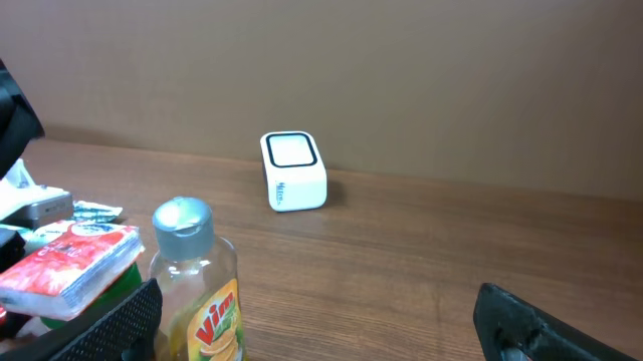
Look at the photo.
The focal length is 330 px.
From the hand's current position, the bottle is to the left.
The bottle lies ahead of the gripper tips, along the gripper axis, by 7.6 centimeters.
